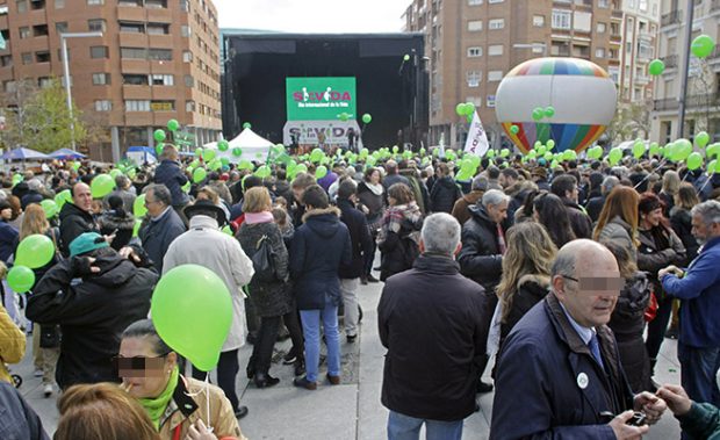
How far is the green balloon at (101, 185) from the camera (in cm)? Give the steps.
Edge pixels: (89, 185), (115, 185)
Actual size ≈ 27.1 cm
Size in pixels = 115 − 89 = 26 px
Focal length ≈ 530 px
Depth = focal length × actual size / size in pixels = 530 × 27.1 / 26 = 552.4 cm
